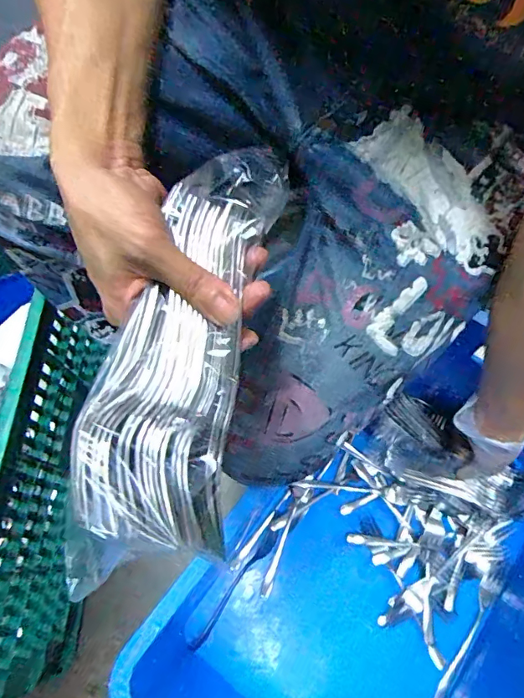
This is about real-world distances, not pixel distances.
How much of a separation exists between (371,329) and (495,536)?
18.04 inches

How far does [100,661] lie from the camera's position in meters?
0.670

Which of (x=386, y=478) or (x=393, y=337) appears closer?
(x=393, y=337)

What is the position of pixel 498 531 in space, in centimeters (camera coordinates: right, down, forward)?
(32.4, 25.0, 63.7)

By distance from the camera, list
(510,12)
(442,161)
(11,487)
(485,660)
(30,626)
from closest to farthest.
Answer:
(510,12) < (442,161) < (11,487) < (30,626) < (485,660)

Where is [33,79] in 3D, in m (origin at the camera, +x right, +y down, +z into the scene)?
(-0.153, -0.181, 0.311)

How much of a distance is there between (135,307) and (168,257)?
37mm

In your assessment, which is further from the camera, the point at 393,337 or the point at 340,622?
the point at 340,622

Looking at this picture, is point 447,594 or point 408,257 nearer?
point 408,257

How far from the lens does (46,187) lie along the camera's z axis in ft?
1.062

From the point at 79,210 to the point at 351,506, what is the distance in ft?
1.830

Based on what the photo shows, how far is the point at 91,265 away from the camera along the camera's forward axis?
272 millimetres

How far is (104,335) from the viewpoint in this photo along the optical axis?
0.495 metres

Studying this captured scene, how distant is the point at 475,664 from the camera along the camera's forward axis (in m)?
0.579

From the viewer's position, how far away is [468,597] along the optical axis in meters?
0.616

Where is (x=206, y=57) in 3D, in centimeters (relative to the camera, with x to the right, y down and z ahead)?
(-4.2, -22.2, 35.4)

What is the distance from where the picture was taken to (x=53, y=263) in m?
0.393

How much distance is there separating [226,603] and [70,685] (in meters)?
0.245

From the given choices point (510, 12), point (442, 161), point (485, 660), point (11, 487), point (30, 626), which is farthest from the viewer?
point (485, 660)

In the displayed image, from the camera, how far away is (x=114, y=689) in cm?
38.9

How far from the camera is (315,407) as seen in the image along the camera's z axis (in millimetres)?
362

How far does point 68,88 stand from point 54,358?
306mm

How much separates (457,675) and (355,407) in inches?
18.04
